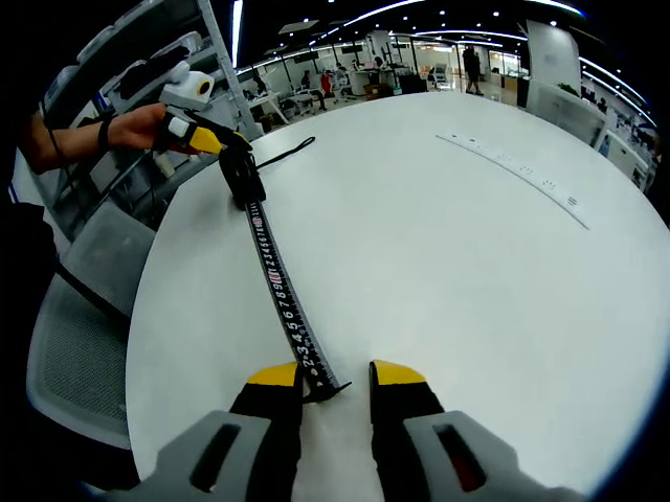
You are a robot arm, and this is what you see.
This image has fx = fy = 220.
- How much further from the lens than the spot at (244, 176) is the point at (292, 110)? Measure in centimeters. Roughly is fine. Reply in plain English.
- The gap is 363 centimetres.
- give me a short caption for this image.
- a gripper reaches the end of a tape measure pulled out across a white table in an open office.
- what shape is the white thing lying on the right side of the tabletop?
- long and thin
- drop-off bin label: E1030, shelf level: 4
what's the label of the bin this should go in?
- the drop-off bin label is E1030.
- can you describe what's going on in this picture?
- a gripper with yellow tips is at the end of a black measuring tape stretched out over a white table, while a person's hand holds a yellow and black object at the other end. a long white strip lies on the right side of the table. behind it there's a big office with people, chairs and bright ceiling lights.
